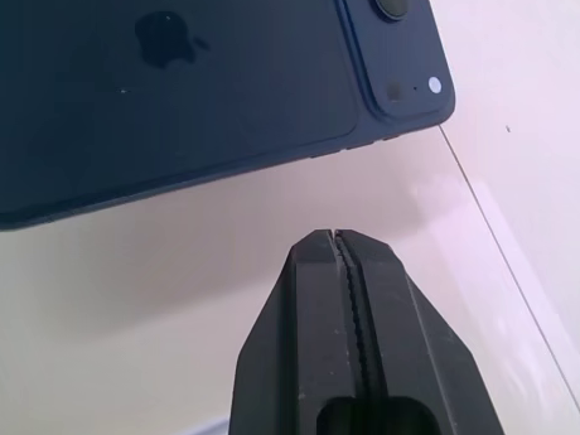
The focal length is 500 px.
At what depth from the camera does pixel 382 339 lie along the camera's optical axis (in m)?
0.064

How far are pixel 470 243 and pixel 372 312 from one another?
0.215 m

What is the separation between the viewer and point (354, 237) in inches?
3.36

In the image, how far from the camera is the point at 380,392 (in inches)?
2.31

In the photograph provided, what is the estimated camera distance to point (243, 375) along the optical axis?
6.7cm

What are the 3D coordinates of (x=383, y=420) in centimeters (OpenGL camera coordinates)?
(1.1, -2.4, -6.0)

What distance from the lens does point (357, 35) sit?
5.54 inches

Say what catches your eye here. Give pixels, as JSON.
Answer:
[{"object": "phone", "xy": [144, 51]}]

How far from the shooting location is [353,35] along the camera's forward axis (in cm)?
14.0

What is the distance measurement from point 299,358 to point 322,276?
0.017 m

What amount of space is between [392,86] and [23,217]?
104 millimetres

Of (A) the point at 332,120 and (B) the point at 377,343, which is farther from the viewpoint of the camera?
(A) the point at 332,120

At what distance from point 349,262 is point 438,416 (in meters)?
0.028

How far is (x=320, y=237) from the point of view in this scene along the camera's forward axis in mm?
88

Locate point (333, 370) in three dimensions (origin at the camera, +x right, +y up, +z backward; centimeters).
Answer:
(0.5, -1.8, -6.0)

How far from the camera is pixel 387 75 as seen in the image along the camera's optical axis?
0.482 feet

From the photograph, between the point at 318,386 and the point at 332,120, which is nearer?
the point at 318,386
